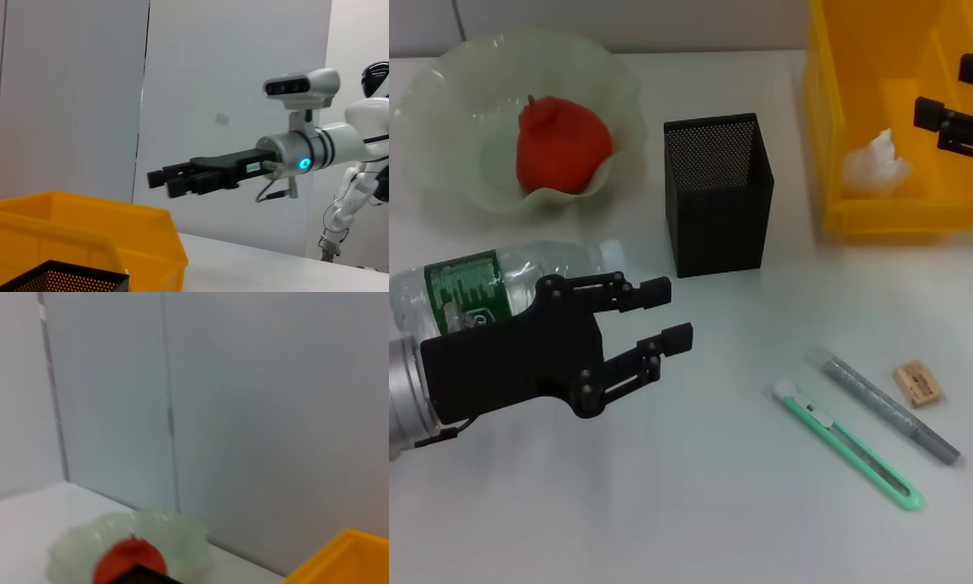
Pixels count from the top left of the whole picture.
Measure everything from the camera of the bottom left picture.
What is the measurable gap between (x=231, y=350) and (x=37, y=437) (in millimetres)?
577

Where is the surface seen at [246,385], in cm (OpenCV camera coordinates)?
(6.3, -7.2, 49.2)

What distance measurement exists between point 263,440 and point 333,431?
96mm

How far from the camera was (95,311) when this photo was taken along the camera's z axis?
0.682 meters

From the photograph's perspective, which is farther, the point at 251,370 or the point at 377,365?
the point at 251,370

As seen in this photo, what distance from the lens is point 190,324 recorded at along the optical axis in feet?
1.757

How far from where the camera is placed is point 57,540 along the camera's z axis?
50.7 cm

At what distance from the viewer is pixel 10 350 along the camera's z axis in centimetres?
80.7

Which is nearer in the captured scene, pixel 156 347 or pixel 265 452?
pixel 265 452

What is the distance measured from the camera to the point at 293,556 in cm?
50.0

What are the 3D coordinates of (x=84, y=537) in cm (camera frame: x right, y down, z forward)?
(-16.8, 14.5, 54.6)

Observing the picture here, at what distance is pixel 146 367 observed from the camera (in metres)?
0.620

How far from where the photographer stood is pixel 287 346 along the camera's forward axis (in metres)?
0.441

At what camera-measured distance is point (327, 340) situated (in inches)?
16.10

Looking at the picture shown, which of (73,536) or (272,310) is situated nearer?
(272,310)

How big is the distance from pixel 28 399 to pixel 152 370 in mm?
391

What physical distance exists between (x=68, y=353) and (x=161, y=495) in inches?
14.44
